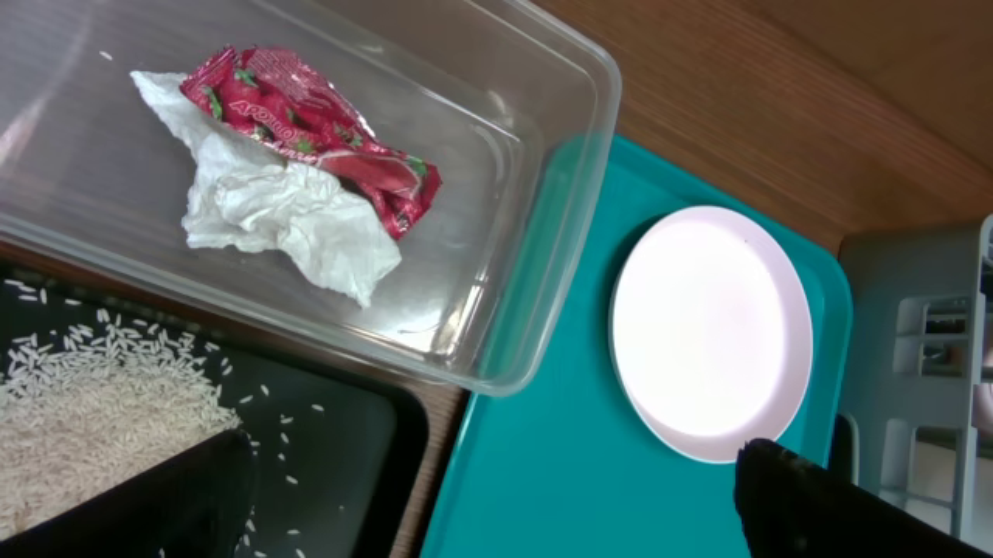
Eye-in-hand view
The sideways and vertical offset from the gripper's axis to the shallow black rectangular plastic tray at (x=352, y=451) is 83 millimetres to the left and 145 millimetres down.
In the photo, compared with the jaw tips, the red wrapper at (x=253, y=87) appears higher.
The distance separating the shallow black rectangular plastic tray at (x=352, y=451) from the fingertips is 223 millimetres.
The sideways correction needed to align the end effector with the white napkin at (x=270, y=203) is 116 millimetres to the left.
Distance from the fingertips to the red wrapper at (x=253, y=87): 237 millimetres.
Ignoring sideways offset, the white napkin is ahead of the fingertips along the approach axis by 177 millimetres.
